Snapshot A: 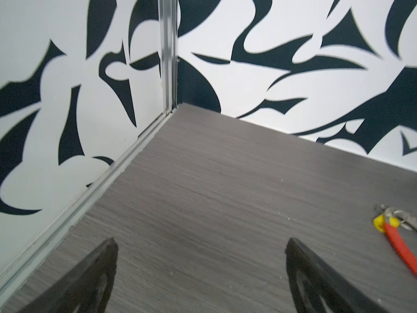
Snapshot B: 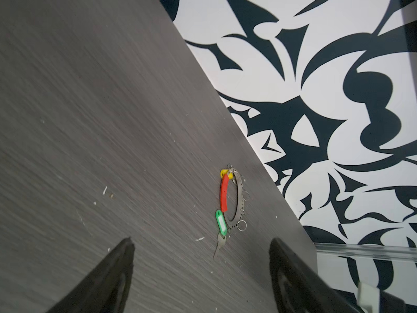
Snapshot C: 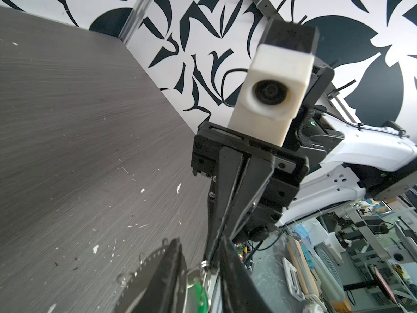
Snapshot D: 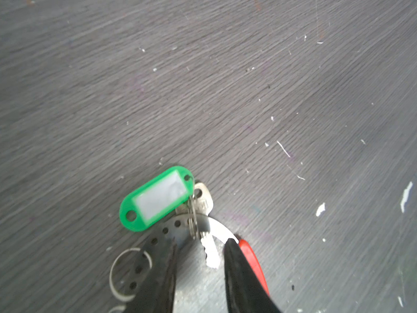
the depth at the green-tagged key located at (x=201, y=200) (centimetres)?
11.9
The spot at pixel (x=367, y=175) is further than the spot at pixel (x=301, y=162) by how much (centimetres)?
2.4
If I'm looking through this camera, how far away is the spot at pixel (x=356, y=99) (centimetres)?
18.0
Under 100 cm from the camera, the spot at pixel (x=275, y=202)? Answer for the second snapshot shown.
yes
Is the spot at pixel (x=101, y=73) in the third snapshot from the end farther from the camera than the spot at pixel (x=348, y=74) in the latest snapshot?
yes
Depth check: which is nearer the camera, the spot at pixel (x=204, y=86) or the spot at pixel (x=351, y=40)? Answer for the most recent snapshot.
spot at pixel (x=204, y=86)
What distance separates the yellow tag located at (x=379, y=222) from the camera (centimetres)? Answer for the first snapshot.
30.3
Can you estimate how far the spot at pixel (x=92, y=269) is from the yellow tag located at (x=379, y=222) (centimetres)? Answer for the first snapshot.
40.4
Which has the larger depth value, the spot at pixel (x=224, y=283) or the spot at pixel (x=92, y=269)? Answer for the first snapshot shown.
spot at pixel (x=224, y=283)
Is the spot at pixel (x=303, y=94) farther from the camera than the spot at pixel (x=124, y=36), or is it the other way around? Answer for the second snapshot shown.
spot at pixel (x=303, y=94)
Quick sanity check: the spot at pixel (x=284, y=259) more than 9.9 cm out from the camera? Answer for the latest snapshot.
yes
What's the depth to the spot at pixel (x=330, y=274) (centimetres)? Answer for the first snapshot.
7.2
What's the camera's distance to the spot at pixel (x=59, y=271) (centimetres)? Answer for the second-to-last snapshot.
22.4
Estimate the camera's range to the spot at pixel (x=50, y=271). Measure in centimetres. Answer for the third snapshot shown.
21.8
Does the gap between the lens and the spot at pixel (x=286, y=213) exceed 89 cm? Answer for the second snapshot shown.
no
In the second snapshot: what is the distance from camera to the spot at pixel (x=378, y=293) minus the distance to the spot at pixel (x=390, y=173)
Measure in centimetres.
-26.8
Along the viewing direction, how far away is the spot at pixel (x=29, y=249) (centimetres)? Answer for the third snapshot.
21.3
